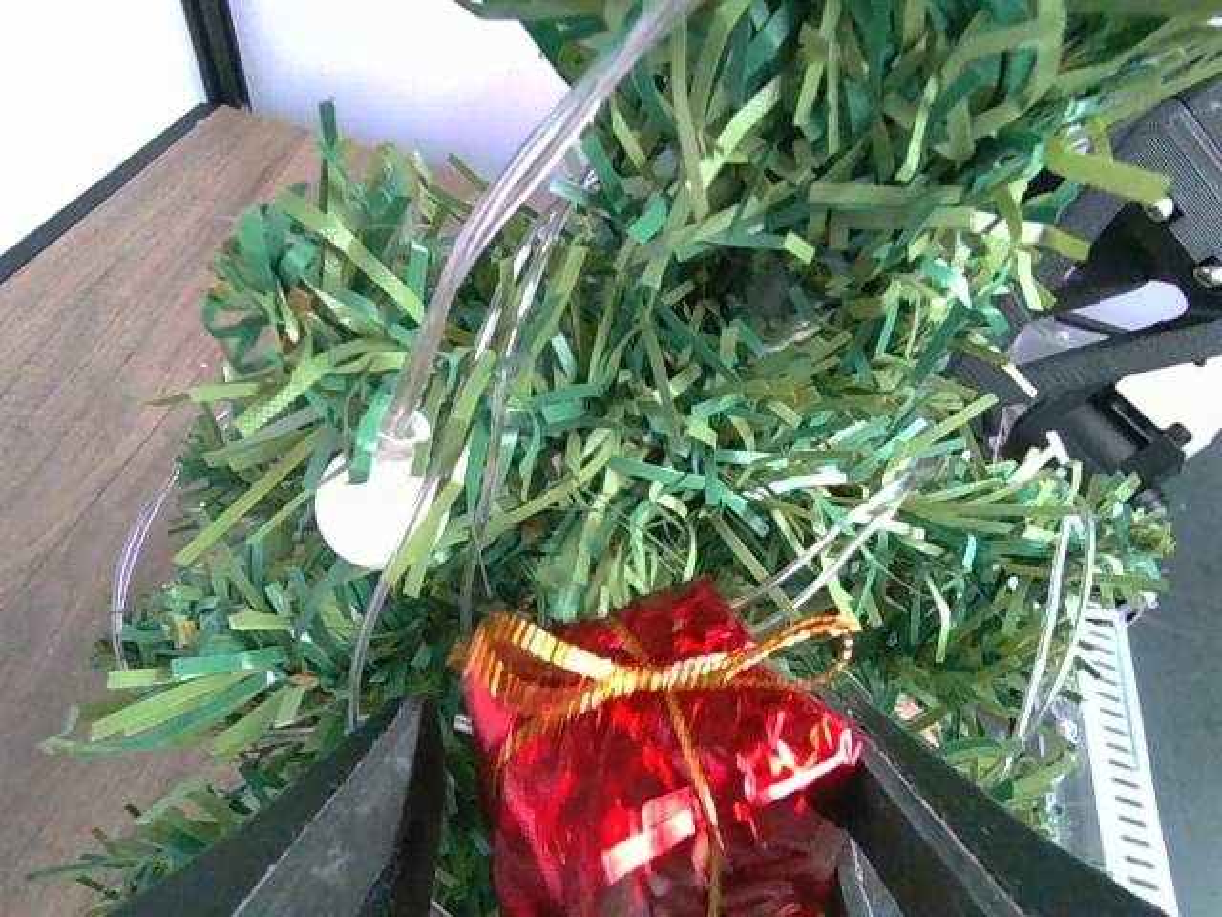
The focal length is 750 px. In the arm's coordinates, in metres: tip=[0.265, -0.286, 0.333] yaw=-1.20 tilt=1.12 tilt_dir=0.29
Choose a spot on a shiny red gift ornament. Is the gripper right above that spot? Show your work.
Shiny red gift ornament: pixel (663, 778)
Spot straight below the gripper: (623, 737)
Offset right in the picture ≈ 0.000 m
Offset up in the picture ≈ -0.010 m
Picture right, in the arm's axes = (cos(yaw), sin(yaw)) = (cos(-1.20), sin(-1.20)) = (0.362, -0.932)
Picture up, in the arm's axes = (-sin(yaw), cos(yaw)) = (0.932, 0.362)
Move = offset right * picture right + offset up * picture up = 0.000 * (0.362, -0.932) + (-0.010) * (0.932, 0.362) = (-0.009, -0.004) m
New position = tip + move = (0.265, -0.286) + (-0.009, -0.004) = (0.256, -0.290) m
Distance to move = sqrt((-0.009)^2 + (-0.004)^2) = 0.010 m
Lined up (within 0.02 m)? 0.010 < 0.02, so yes
